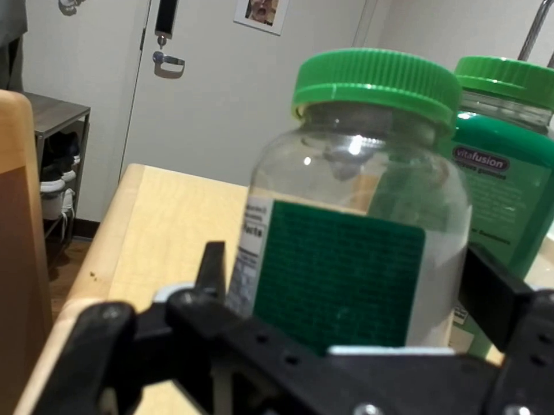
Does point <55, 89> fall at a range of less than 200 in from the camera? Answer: Yes
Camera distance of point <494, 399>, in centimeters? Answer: Roughly 7.4 cm
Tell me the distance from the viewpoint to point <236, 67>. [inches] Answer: Roughly 80.8 in
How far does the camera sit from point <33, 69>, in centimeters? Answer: Roughly 183.2 cm
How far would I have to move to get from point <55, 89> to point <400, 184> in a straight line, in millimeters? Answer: Roughly 2112 mm
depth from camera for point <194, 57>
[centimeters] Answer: Roughly 198.2 cm
